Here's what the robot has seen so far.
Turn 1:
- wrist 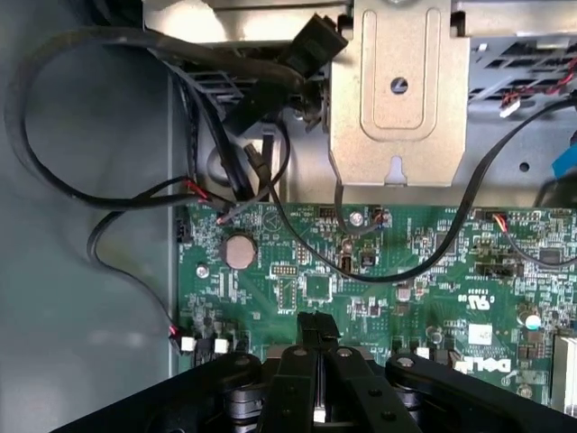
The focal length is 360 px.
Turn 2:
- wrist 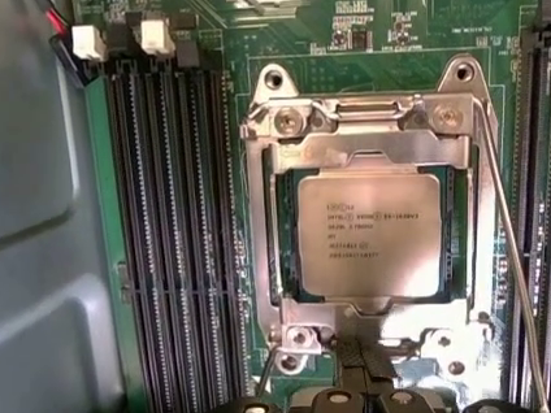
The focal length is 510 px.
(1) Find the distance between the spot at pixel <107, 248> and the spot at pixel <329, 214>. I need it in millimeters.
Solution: 80 millimetres
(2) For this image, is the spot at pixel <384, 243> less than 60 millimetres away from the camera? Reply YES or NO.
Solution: NO
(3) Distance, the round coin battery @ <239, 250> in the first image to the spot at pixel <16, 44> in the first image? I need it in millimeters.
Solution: 142 millimetres
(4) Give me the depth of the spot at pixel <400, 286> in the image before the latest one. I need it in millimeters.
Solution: 212 millimetres
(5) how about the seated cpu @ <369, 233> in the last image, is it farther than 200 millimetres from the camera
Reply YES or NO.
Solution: NO
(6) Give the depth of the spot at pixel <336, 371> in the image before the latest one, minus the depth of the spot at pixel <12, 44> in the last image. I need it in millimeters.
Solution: -45 millimetres
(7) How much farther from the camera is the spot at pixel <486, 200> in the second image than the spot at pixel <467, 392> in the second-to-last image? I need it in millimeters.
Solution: 65 millimetres
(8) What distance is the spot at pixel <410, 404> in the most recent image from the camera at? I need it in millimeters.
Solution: 107 millimetres
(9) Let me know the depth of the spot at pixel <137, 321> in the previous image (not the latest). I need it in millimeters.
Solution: 183 millimetres
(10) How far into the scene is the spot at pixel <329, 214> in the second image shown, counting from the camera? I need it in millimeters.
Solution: 155 millimetres
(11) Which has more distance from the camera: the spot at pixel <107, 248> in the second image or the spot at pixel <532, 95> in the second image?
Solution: The spot at pixel <107, 248> in the second image
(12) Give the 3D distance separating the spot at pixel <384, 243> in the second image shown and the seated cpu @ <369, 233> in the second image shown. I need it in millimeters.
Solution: 5 millimetres
